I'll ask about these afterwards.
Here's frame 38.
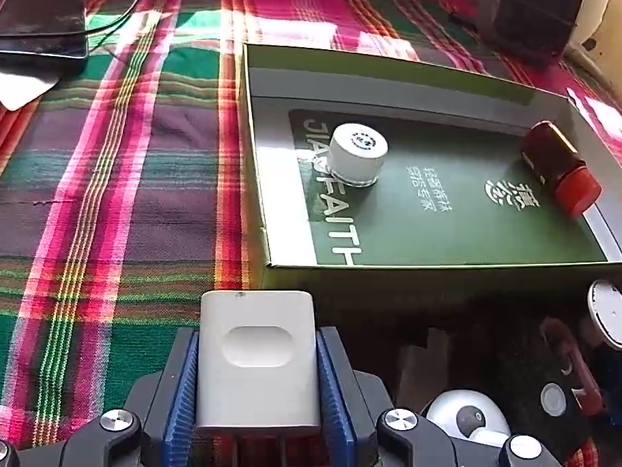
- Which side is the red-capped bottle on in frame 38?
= right
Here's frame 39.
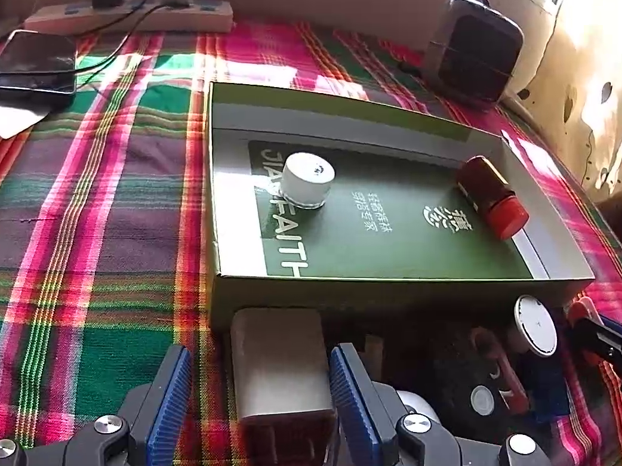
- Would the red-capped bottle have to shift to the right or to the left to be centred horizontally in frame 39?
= left
